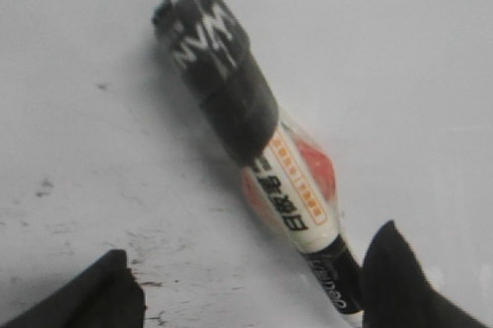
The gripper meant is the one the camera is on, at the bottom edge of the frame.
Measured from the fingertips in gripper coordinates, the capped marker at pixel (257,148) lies 0.2 cm right, 3.2 cm up and 3.0 cm forward.
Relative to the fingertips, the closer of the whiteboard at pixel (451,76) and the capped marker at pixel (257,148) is the capped marker.
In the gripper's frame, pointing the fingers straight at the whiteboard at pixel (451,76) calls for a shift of 6.3 cm right and 4.7 cm up.
